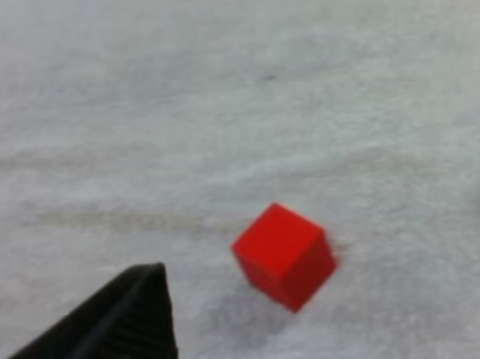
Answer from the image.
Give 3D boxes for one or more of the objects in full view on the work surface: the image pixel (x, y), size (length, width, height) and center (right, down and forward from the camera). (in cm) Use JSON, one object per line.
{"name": "red cube", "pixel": [284, 255], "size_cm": [4.1, 4.1, 3.5], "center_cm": [2.6, 4.6, 41.0]}

